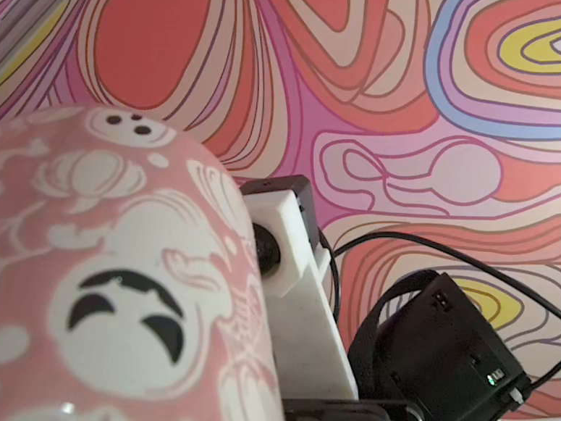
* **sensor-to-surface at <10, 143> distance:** 9.9 centimetres
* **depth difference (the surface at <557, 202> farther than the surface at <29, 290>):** 59.6 centimetres
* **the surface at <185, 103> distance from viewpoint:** 70.1 centimetres
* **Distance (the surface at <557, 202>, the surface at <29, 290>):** 72.2 centimetres
